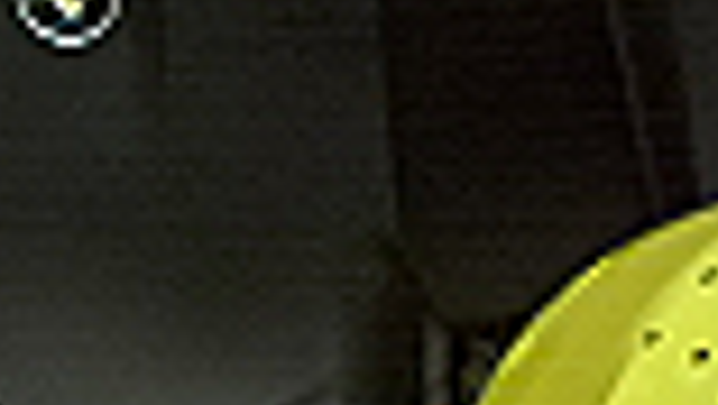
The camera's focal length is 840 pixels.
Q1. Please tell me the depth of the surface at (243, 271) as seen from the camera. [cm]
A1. 42.9cm

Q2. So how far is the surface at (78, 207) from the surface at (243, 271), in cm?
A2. 9.1cm

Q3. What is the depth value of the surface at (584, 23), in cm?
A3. 58.0cm

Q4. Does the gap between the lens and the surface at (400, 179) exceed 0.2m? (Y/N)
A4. Y

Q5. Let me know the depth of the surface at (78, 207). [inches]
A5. 16.2in

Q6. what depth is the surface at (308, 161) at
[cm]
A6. 45.2cm

